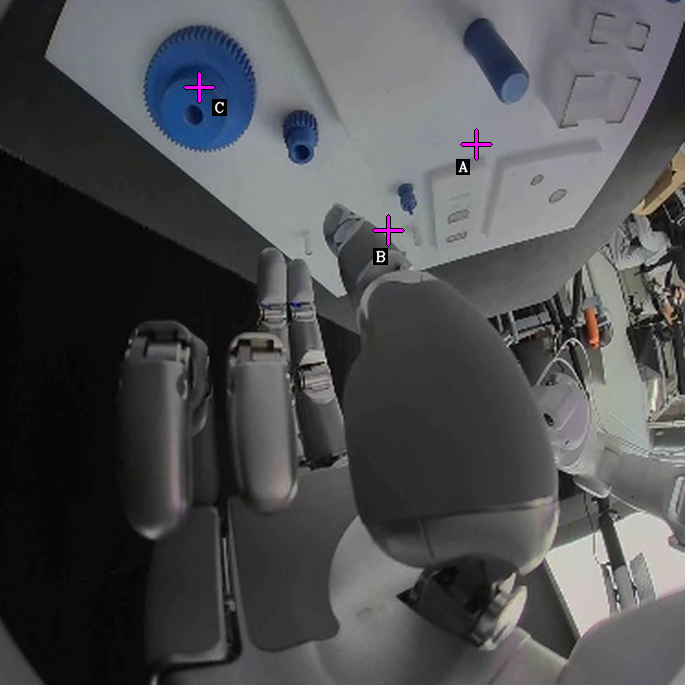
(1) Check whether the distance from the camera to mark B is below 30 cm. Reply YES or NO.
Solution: YES
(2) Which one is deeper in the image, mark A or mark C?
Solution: mark A
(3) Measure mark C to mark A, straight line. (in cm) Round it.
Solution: 18
